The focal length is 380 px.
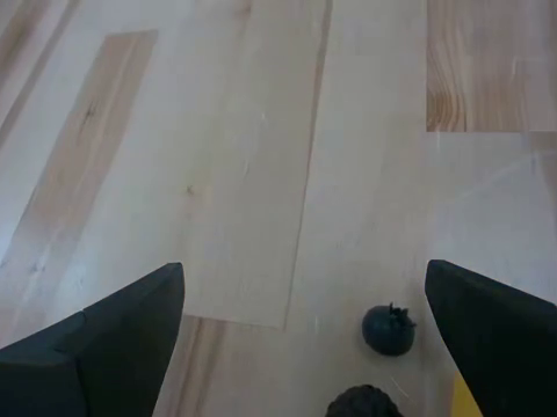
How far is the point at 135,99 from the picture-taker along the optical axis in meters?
0.192

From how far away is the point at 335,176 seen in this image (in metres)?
0.148

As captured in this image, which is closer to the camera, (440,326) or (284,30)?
(440,326)

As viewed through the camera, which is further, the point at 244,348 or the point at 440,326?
the point at 244,348

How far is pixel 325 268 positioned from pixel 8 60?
0.240 meters

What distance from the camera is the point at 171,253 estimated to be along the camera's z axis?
5.86 inches

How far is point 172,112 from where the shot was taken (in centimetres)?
18.2

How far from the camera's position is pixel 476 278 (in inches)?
3.62

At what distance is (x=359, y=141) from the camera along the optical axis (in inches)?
6.01

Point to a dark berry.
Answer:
(388, 328)

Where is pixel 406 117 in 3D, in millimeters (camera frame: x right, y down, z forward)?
(51, -37, 153)

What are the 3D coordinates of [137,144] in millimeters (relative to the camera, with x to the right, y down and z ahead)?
(-67, -31, 178)

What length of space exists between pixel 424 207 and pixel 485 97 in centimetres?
5.4

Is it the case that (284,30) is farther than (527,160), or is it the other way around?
(284,30)

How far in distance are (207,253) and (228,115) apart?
0.066m

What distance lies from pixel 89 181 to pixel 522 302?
0.564ft

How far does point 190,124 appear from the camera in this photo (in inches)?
6.93

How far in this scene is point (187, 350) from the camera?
5.16 inches
